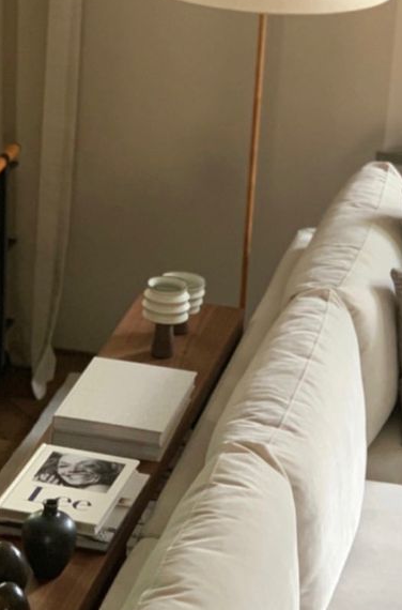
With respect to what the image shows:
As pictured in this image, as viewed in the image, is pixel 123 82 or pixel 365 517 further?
pixel 123 82

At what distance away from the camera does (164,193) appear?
13.3 ft

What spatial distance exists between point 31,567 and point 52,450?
358 mm

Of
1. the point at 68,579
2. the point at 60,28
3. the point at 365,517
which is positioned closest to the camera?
the point at 68,579

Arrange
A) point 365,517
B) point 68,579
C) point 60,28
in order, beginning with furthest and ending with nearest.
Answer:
1. point 60,28
2. point 365,517
3. point 68,579

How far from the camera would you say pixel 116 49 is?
394 centimetres

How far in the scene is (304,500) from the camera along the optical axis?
85.6 inches

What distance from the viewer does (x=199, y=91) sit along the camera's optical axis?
395 cm

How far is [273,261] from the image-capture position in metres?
4.08

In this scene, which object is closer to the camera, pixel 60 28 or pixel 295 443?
pixel 295 443

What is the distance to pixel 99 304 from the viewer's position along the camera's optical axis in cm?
421

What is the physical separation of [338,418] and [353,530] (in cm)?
21

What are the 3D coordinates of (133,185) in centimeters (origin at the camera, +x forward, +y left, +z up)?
(407, 19, 34)

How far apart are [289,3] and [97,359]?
0.88 m

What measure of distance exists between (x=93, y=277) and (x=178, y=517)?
2159 mm

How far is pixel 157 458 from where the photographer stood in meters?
2.62

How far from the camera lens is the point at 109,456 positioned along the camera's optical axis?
2557 mm

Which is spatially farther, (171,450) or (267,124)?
(267,124)

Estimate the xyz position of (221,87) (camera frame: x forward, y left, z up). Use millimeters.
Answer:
(3939, -58, 598)

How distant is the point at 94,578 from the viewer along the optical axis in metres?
2.23

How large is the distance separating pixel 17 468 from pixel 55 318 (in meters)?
0.69

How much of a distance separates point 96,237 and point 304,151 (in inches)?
25.8

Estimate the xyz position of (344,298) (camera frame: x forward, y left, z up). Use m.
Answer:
(2.77, -0.28, 0.01)
